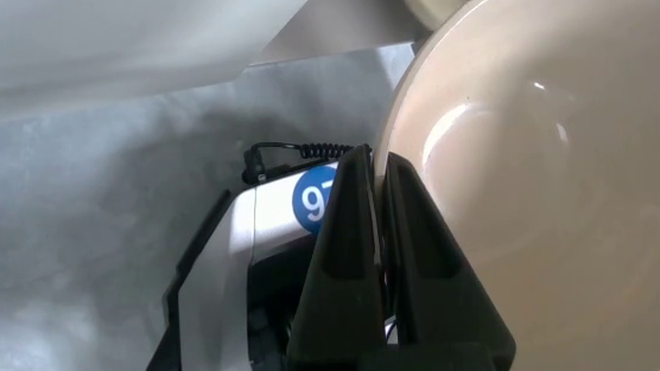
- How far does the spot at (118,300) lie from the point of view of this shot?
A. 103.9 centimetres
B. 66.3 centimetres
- B. 66.3 centimetres
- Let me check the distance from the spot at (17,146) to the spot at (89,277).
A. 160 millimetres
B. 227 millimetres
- B. 227 millimetres
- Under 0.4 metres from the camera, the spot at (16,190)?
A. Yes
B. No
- B. No
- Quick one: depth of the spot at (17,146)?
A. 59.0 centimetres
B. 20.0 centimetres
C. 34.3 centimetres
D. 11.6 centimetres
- A. 59.0 centimetres
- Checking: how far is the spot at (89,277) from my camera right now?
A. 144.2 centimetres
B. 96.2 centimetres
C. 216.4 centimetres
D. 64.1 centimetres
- D. 64.1 centimetres
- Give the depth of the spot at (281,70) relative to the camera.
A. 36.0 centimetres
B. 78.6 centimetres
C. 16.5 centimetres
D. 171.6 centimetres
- B. 78.6 centimetres
